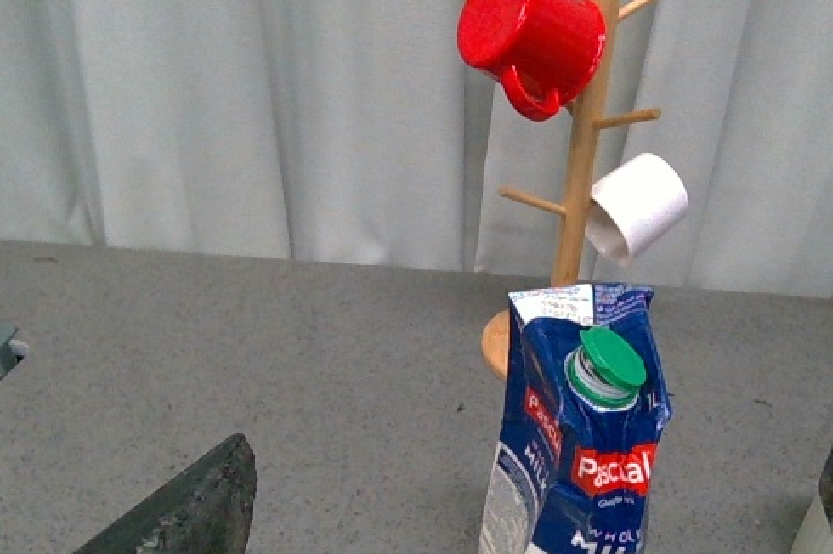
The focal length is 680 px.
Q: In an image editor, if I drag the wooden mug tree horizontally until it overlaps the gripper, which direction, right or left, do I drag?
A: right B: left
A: B
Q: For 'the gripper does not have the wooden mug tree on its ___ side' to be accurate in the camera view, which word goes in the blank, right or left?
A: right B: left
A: B
